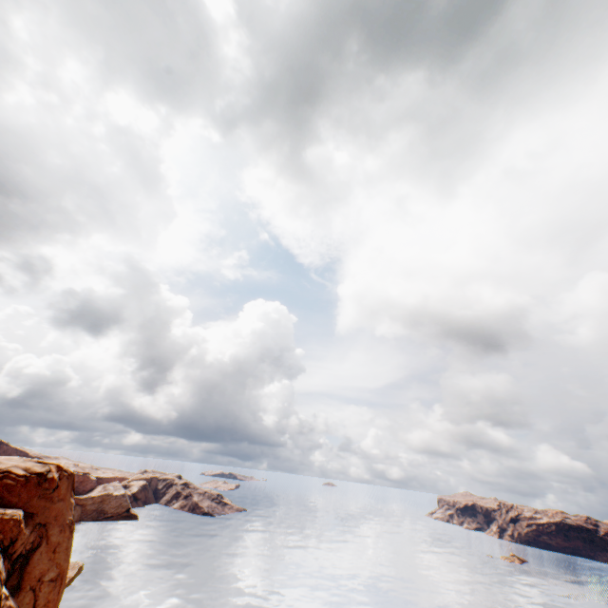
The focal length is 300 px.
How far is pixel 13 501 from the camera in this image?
34.5 metres

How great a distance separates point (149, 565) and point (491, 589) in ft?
266

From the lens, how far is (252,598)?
55.4m

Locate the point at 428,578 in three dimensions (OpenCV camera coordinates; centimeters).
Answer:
(3192, 7004, 7769)

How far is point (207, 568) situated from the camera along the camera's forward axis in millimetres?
66625

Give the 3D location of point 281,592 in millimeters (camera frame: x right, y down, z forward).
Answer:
(-4363, 56343, 59406)

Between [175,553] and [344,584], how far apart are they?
40541mm

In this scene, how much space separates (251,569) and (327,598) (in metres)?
19.3

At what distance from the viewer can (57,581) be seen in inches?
1454

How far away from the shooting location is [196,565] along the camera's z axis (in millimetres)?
67438

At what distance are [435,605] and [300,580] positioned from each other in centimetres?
2786

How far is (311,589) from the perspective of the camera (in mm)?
62375

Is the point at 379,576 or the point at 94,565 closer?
the point at 94,565

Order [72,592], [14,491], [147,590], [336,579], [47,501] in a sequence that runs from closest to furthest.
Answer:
[14,491]
[47,501]
[72,592]
[147,590]
[336,579]

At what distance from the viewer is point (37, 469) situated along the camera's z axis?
3866 cm

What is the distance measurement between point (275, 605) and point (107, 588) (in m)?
29.4

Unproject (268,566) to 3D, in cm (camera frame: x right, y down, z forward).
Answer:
(-845, 6232, 7212)

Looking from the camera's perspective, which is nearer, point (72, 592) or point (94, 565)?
point (72, 592)

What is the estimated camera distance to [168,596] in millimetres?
52688

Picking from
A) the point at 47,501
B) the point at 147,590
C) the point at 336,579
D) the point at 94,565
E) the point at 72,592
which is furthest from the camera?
the point at 336,579

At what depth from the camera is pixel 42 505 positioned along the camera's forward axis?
3688 cm

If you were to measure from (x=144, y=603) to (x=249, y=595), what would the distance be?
1818 centimetres

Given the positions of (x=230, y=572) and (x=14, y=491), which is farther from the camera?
(x=230, y=572)
